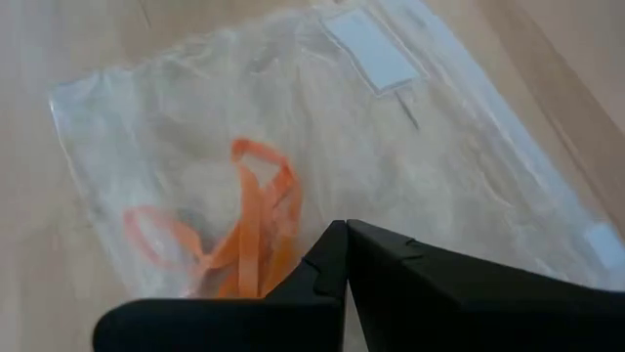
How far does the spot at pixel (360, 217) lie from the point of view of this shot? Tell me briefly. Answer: Somewhere near 12.0cm.
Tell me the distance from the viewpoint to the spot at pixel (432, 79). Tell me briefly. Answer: It's roughly 13.5cm from the lens.
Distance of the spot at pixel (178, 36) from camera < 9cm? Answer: nope
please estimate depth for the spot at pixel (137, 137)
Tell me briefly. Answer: It's about 13.0cm away.
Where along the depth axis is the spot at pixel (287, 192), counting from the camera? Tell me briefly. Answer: It's roughly 12.2cm from the lens.
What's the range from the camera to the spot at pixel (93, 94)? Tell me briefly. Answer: The depth is 13.5cm.
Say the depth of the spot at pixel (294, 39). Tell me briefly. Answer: Somewhere near 14.1cm.
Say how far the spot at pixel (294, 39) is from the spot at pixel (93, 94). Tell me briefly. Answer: 9.1cm or so.
